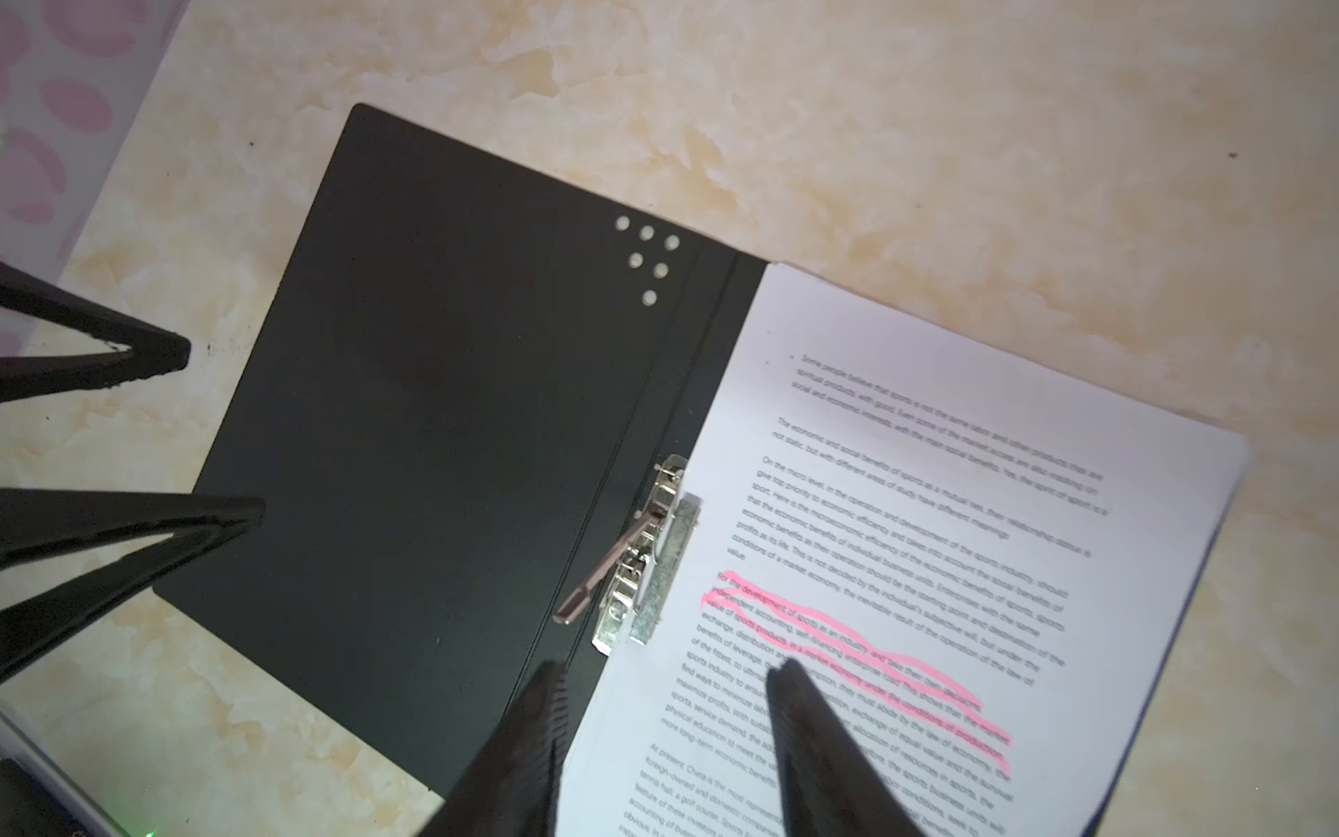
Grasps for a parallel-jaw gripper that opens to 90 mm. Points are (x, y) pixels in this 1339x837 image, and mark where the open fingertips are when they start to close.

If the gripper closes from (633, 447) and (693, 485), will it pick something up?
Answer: No

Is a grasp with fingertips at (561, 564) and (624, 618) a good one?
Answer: Yes

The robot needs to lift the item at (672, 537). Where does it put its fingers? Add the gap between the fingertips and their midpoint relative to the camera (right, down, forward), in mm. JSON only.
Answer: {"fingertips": [[572, 533], [646, 603]], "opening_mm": 44, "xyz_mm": [-24, 61, 207]}

